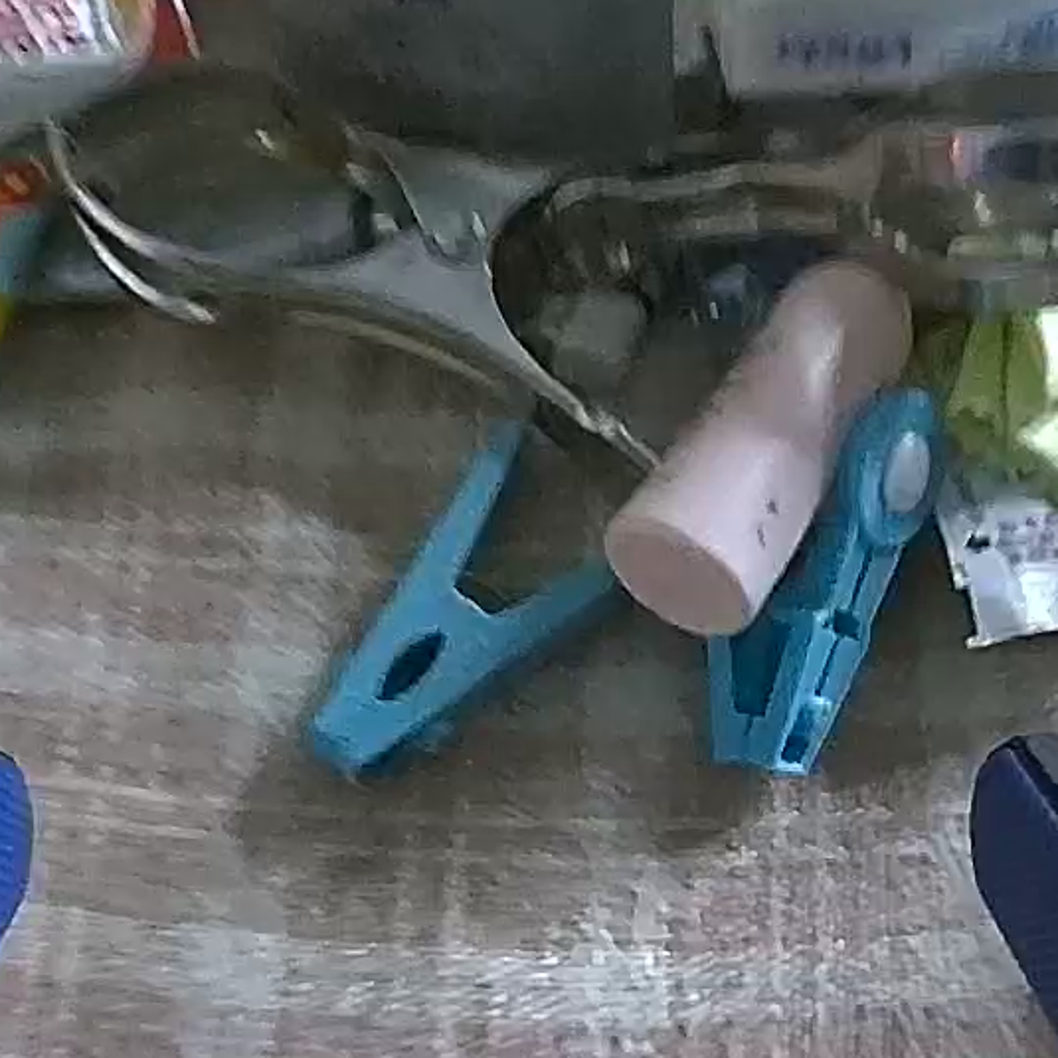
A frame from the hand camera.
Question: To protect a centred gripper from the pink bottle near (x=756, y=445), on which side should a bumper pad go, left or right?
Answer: right

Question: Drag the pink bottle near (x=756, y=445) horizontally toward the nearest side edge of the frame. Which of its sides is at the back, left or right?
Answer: left

